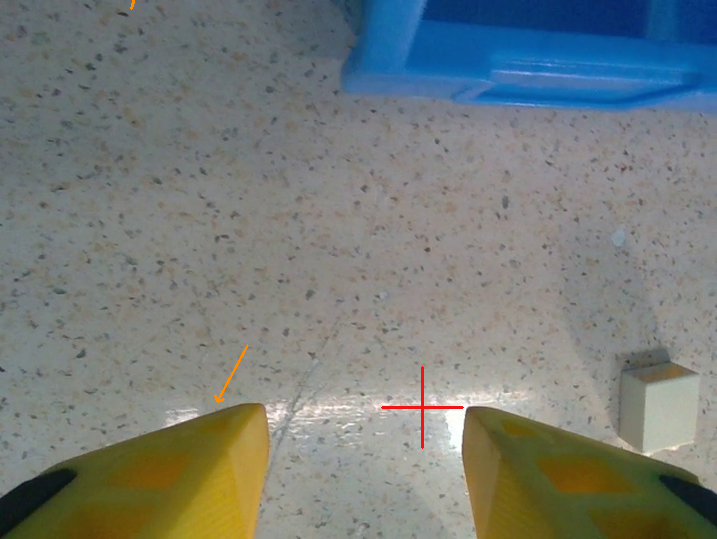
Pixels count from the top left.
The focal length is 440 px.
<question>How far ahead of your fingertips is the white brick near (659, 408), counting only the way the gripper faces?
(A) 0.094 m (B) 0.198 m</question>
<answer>(A) 0.094 m</answer>
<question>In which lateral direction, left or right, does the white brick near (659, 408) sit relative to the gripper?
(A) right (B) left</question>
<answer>(A) right</answer>
